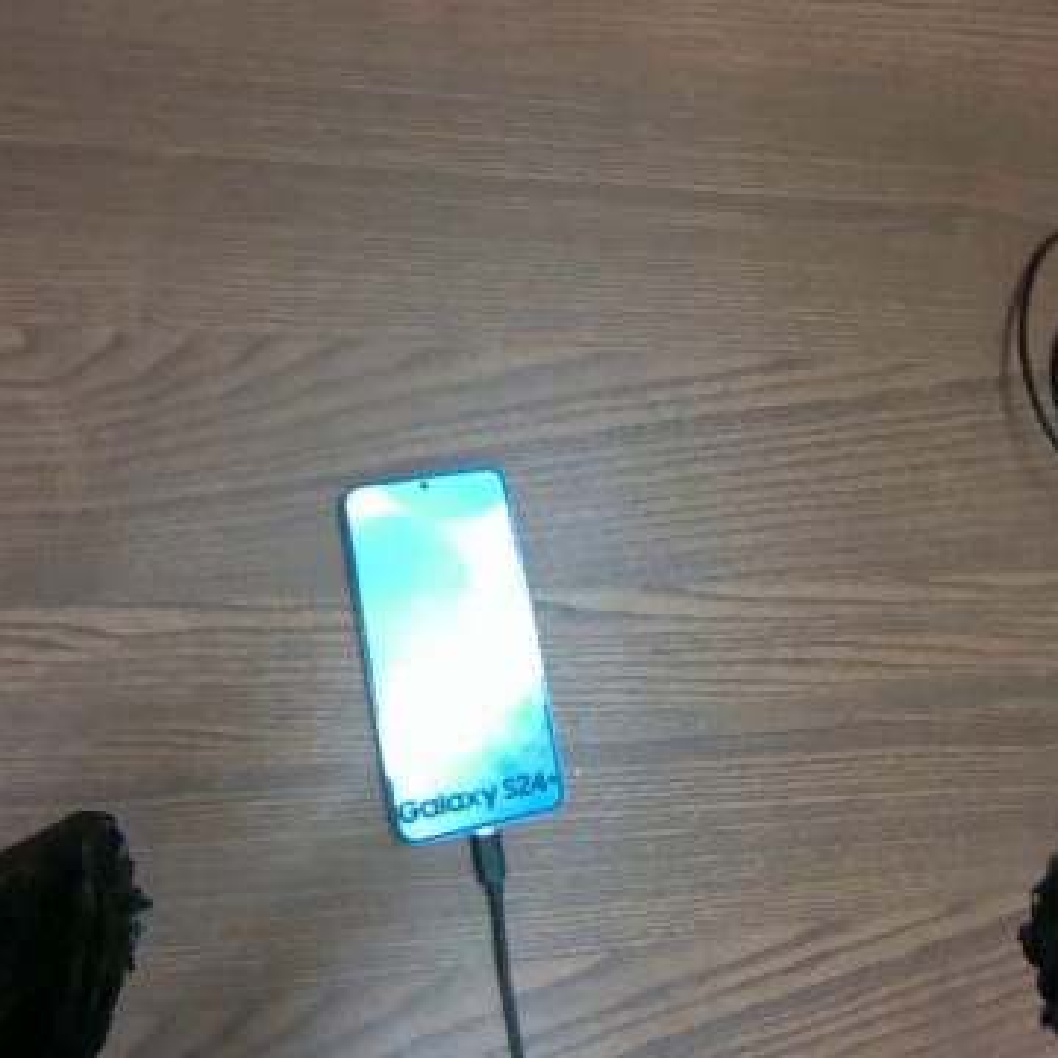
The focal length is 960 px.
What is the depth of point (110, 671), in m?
0.392
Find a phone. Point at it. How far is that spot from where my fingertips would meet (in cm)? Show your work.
Where the fingertips would meet: pixel (592, 868), depth: about 9.5 cm
Phone: pixel (433, 542), depth: about 42.9 cm
Forward = object depth - fingertip depth = 42.9 - 9.5 = 33.4 cm
Right of the fingertips: about -7.4 cm
Down from the fingertips: about -2.8 cm
Distance = sqrt(forward^2 + right^2 + down^2) = sqrt(33.4^2 + (-7.4)^2 + (-2.8)^2) = 34.3 cm
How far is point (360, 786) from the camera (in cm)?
40.8
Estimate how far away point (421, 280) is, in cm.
46.3
